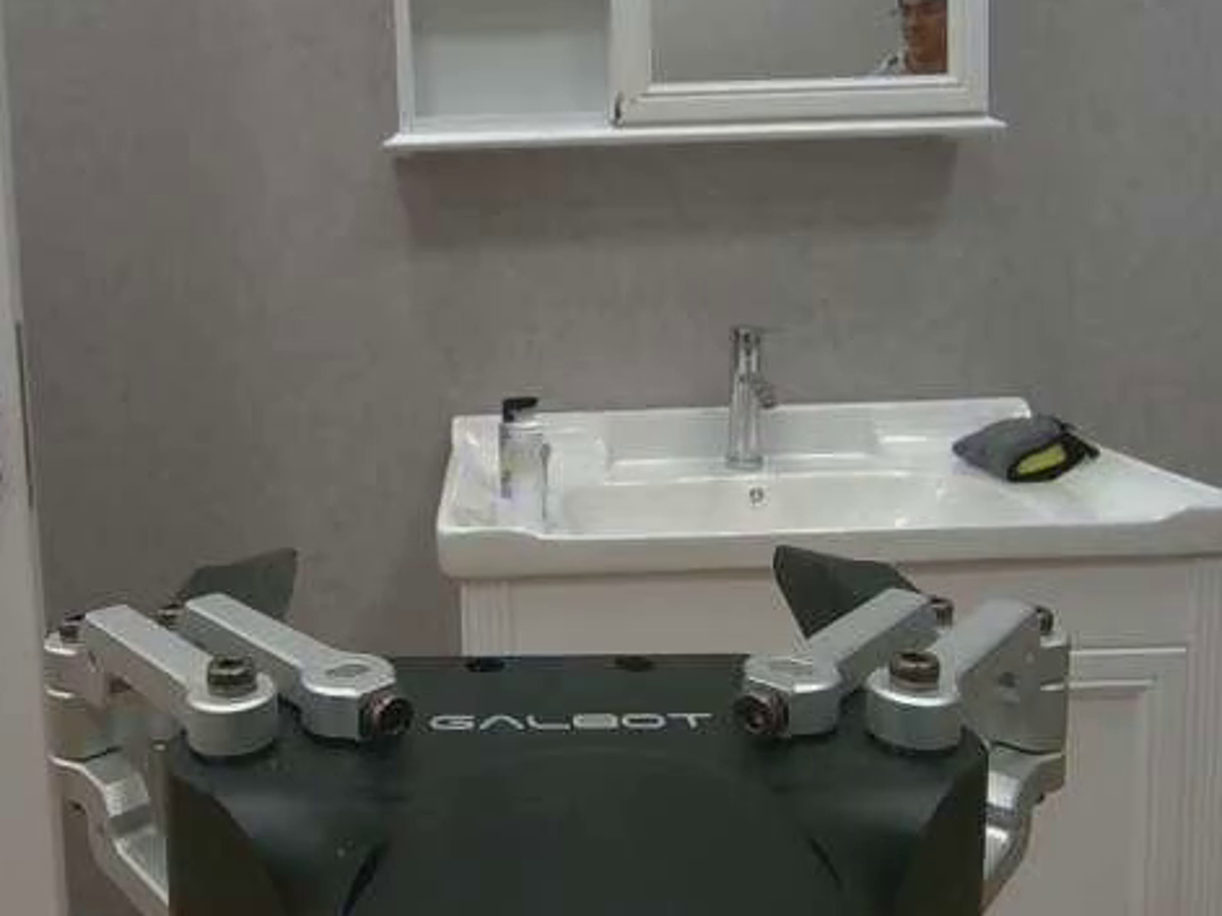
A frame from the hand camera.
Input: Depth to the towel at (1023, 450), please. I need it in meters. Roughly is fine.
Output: 1.23 m
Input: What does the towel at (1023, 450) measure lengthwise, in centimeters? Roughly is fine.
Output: 15 cm
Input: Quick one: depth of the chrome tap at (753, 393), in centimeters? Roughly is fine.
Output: 134 cm
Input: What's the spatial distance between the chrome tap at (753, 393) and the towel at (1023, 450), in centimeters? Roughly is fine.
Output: 33 cm
